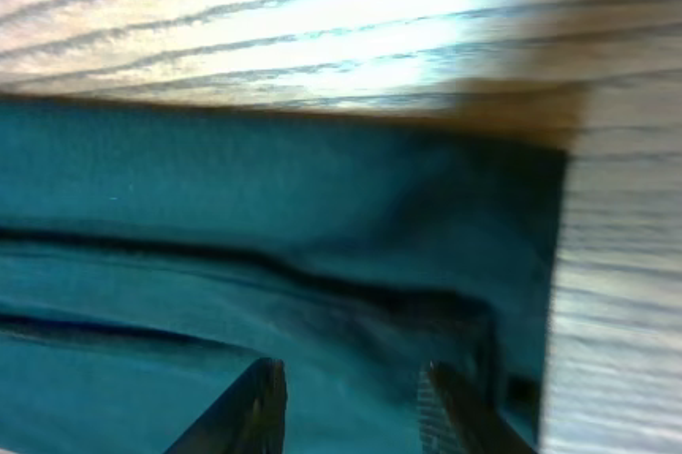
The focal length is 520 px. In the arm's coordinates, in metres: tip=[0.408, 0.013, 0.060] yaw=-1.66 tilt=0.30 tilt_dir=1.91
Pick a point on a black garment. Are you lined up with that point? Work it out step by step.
Black garment: pixel (103, 250)
Going straight down, the gripper lands at: (410, 210)
Gap right in the picture ≈ -0.117 m
Gap up in the picture ≈ -0.041 m
Picture right, in the arm's axes = (cos(yaw), sin(yaw)) = (cos(-1.66), sin(-1.66)) = (-0.089, -0.996)
Picture up, in the arm's axes = (-sin(yaw), cos(yaw)) = (0.996, -0.089)
Move = gap right × picture right + gap up × picture up = -0.117 × (-0.089, -0.996) + (-0.041) × (0.996, -0.089) = (-0.030, 0.120) m
New position = tip + move = (0.408, 0.013) + (-0.030, 0.120) = (0.378, 0.133) m
Length of the move = √((-0.030)² + 0.120²) = 0.124 m
Lined up (within 0.02 m)? 0.124 ≥ 0.02, so no
